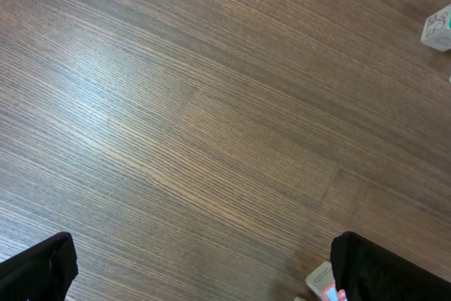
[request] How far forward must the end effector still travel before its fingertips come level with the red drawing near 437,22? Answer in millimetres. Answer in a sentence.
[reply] The gripper's remaining advance to be level with the red drawing near 437,22 is 233 mm.
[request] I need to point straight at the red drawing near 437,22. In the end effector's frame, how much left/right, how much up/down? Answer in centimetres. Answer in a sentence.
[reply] The sideways and vertical offset from the gripper's axis to the red drawing near 437,22 is 23 cm right and 7 cm up.
